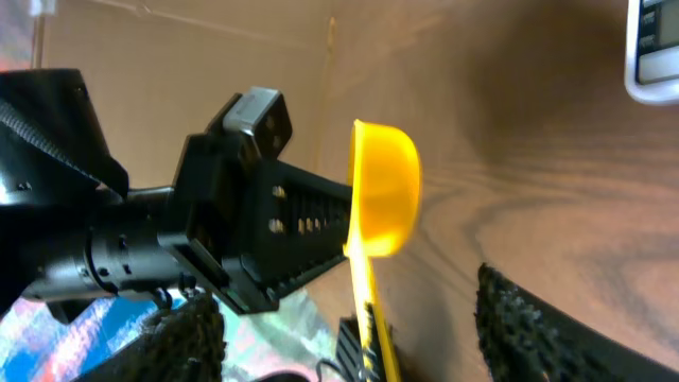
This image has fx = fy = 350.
Tell me the along-axis distance from the gripper's tips to the yellow scoop at (385, 173). (in metres)
Answer: 0.065
Which way is the yellow scoop at (385, 173) from the fingertips, left or right, and how far? (in metres)
Answer: right: 0.021
In the image seen by the wrist camera, must the arm shift upward or downward to aim at the yellow scoop at (385, 173)?
Answer: up
